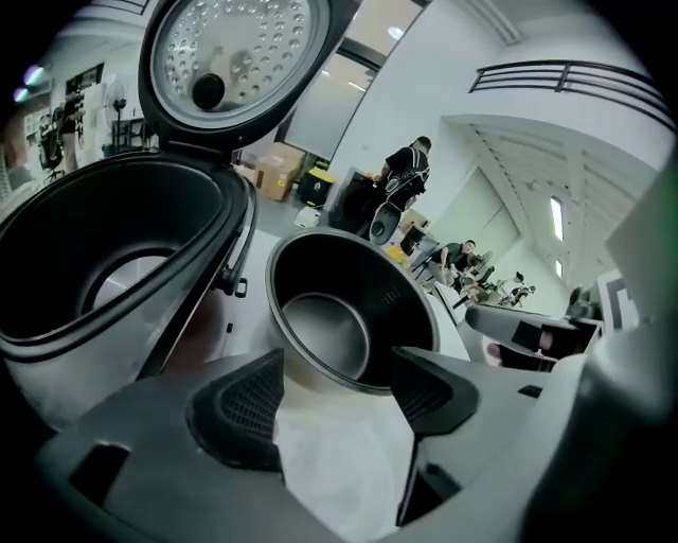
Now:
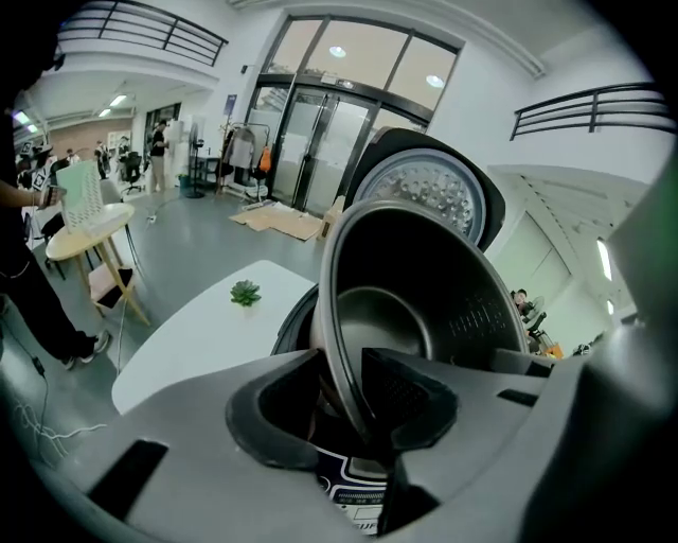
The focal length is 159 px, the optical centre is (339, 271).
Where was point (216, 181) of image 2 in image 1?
[141, 145]
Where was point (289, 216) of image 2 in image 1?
hidden
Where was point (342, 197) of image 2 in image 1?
[280, 144]
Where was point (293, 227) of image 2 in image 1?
hidden
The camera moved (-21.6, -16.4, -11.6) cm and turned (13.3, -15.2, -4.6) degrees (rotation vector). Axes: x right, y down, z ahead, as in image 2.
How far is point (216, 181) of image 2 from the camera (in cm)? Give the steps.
Match in image 1: (141, 145)
Lens distortion: too large to triangulate
Estimated depth: about 265.0 cm
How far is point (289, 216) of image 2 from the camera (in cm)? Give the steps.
Match in image 1: hidden, so can't triangulate
Estimated depth: about 284.2 cm
